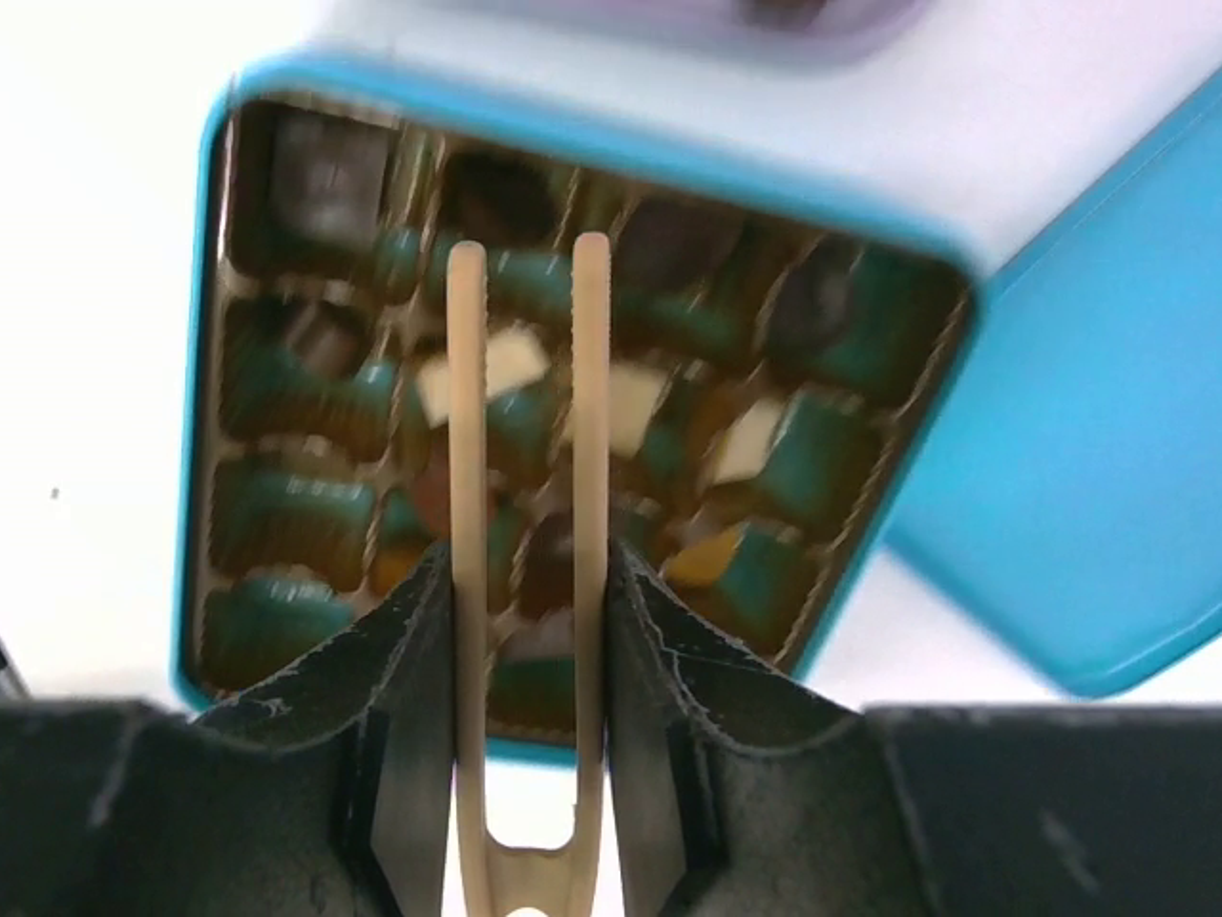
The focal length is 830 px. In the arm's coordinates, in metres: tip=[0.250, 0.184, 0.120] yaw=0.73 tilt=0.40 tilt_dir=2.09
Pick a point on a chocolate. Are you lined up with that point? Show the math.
Chocolate: pixel (501, 214)
Spot straight below the gripper: (506, 374)
Offset right in the image ~ -0.001 m
Offset up in the image ~ 0.045 m
Image right, in the arm's axes = (cos(yaw), sin(yaw)) = (cos(0.73), sin(0.73)) = (0.745, 0.667)
Image up, in the arm's axes = (-sin(yaw), cos(yaw)) = (-0.667, 0.745)
Move = offset right * image right + offset up * image up = -0.001 * (0.745, 0.667) + 0.045 * (-0.667, 0.745) = (-0.031, 0.033) m
Goal = tip + move = (0.250, 0.184) + (-0.031, 0.033) = (0.219, 0.217) m
Distance to move = sqrt((-0.031)**2 + 0.033**2) = 0.045 m
Lined up (within 0.02 m)? 0.045 >= 0.02, so no
